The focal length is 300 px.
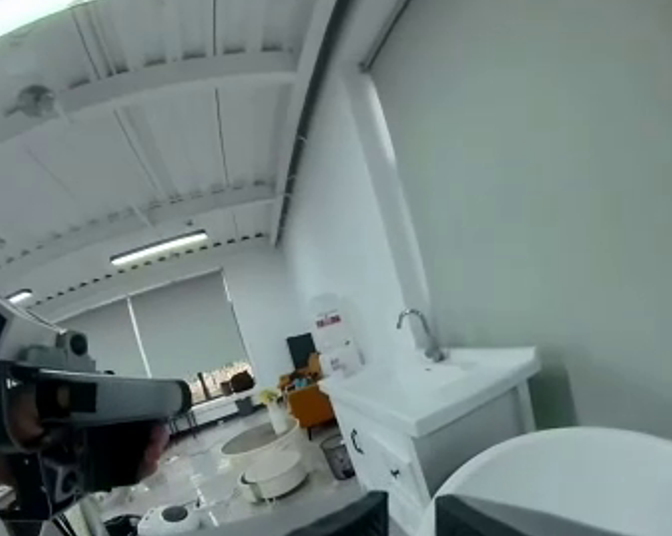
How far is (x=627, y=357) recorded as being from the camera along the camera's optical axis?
60.4 centimetres

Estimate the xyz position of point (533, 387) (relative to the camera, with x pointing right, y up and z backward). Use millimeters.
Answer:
(780, -452, -963)

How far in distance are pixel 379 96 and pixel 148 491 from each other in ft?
13.863

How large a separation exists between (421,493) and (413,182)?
1471 millimetres

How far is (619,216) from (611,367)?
0.469 m

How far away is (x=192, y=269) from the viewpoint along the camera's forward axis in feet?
18.521

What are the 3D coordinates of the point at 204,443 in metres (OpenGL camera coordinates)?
(-2.092, -2.479, -3.978)

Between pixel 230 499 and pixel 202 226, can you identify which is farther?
pixel 202 226

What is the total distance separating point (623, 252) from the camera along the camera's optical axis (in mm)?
625

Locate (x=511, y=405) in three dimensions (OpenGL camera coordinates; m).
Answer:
(0.558, -0.427, -0.786)

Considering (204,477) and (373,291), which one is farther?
(204,477)

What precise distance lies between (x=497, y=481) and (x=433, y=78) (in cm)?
161.1

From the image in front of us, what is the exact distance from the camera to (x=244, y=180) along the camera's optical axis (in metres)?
3.789

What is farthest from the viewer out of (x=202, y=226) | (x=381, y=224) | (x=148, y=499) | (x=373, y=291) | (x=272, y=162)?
(x=202, y=226)

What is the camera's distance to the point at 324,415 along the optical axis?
296.4 centimetres

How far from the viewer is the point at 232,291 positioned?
224.32 inches

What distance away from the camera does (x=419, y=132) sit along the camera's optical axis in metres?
1.502

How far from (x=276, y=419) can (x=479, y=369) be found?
5.256 feet

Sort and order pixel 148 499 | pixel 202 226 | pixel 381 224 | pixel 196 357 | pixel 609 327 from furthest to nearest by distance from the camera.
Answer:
1. pixel 196 357
2. pixel 202 226
3. pixel 148 499
4. pixel 381 224
5. pixel 609 327

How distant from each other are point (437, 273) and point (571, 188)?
0.830 metres

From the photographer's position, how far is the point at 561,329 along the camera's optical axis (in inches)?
33.03

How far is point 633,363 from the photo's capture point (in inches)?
23.01

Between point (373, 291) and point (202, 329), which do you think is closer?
point (373, 291)
